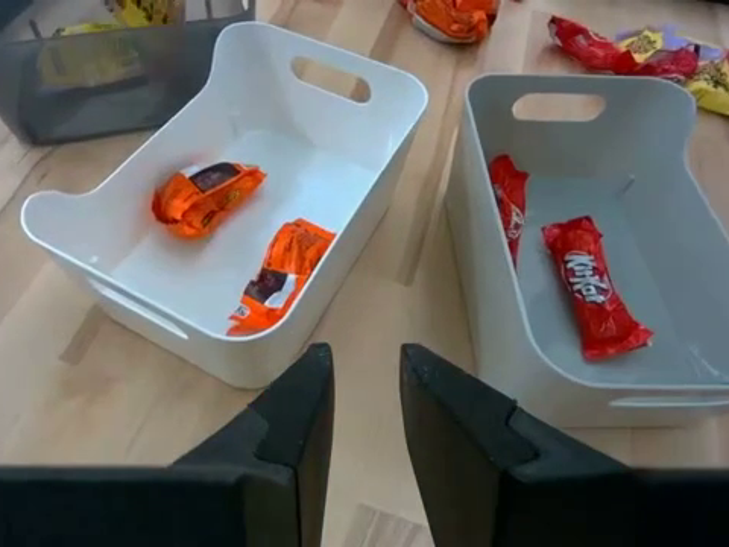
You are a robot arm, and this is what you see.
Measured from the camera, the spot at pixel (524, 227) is thirty-four centimetres away.
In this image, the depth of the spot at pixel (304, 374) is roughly nine centimetres.
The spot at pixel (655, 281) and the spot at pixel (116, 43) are thirty-seven centimetres apart.
